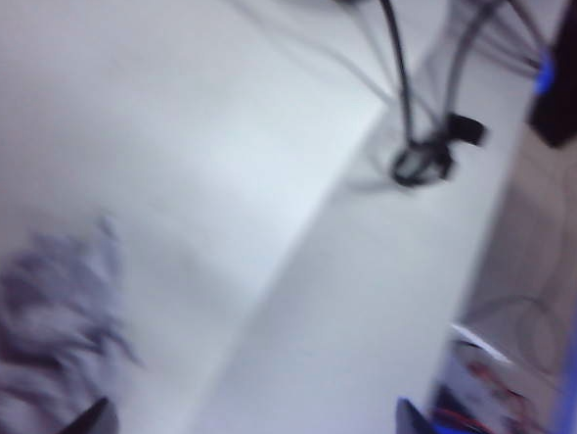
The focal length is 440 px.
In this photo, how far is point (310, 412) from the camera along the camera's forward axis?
23.8 centimetres

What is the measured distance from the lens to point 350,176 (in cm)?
27.7

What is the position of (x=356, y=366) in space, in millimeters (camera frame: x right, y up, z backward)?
(39, -86, -254)

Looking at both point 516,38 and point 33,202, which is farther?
point 516,38

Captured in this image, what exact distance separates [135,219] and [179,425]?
7.8 centimetres

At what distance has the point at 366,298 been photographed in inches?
10.45

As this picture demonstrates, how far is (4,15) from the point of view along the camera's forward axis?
16.3 cm

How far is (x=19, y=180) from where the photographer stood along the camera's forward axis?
0.157 metres

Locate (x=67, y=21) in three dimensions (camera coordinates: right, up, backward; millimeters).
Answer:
(-84, 74, -172)

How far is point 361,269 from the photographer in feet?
0.879

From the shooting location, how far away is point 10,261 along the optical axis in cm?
15.3

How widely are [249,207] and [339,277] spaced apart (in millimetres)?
94

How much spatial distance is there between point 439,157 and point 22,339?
25.2 cm

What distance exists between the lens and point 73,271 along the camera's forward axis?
160 millimetres

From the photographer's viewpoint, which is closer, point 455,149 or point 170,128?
point 170,128

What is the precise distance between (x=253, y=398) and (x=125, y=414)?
0.083m

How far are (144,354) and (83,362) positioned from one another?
20mm

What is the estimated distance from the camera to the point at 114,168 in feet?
0.559

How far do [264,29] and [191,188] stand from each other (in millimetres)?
83

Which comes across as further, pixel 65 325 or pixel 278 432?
pixel 278 432

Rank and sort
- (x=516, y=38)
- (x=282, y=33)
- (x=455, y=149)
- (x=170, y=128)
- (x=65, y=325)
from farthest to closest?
(x=516, y=38) > (x=455, y=149) > (x=282, y=33) > (x=170, y=128) > (x=65, y=325)

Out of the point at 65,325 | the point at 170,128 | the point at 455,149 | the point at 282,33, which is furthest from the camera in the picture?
the point at 455,149

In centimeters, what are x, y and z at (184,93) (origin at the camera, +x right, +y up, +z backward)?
(-4.3, 5.1, -18.6)
